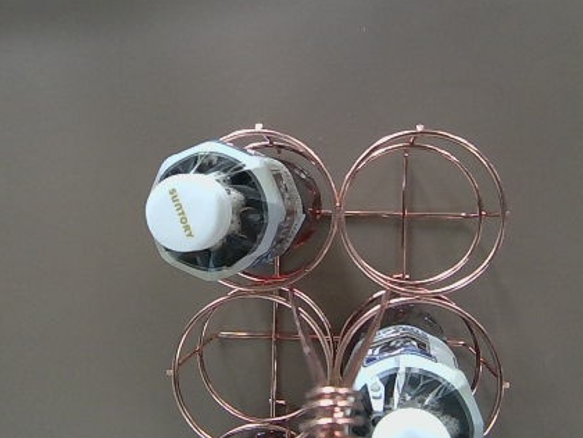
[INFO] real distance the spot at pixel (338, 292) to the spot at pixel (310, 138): 11.1 centimeters
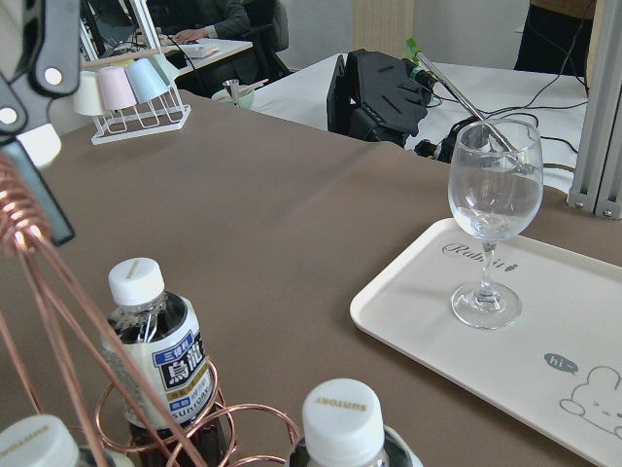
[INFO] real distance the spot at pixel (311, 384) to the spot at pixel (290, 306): 11.2 centimeters
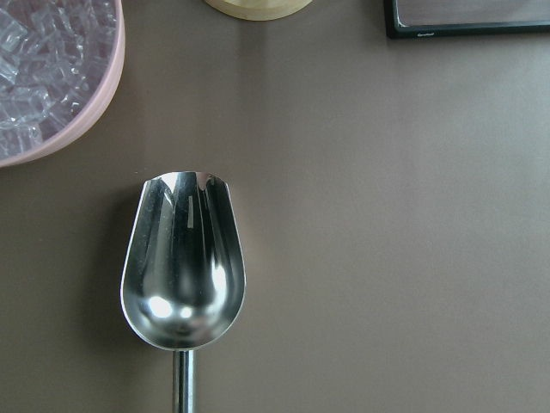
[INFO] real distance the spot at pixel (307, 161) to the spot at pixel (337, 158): 2.9 centimeters
